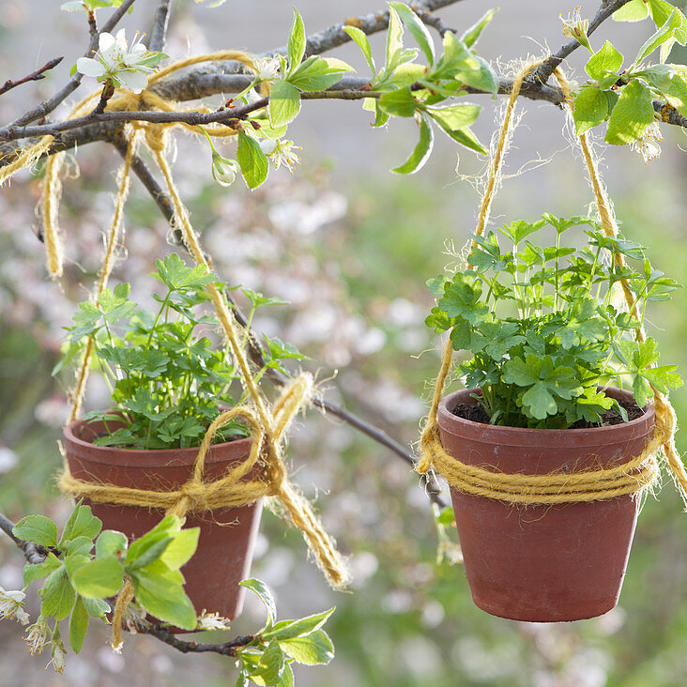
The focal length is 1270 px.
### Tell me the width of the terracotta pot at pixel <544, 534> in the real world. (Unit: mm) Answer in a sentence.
Edge to edge, the terracotta pot at pixel <544, 534> spans 119 millimeters.

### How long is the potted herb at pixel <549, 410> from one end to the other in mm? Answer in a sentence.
The span of the potted herb at pixel <549, 410> along its longest direction is 196 millimeters.

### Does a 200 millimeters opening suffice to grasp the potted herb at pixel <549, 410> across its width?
Yes.

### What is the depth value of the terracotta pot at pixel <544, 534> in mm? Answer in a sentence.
Along the camera's viewing axis, the terracotta pot at pixel <544, 534> is 615 millimeters out.

